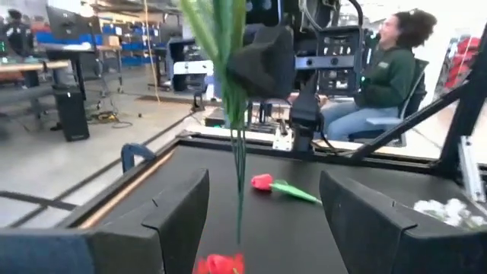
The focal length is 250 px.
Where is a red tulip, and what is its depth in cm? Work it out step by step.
Location: (261, 182)
Endpoints: (251, 182), (272, 182)
Apparent size = 272 − 251 = 21 px
Physical size ≈ 4.5 cm
Depth = focal length × physical size ÷ apparent size = 250 × 4.5 ÷ 21 = 53.6 cm
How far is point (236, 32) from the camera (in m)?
0.163
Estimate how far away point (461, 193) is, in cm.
53.6
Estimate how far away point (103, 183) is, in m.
2.127
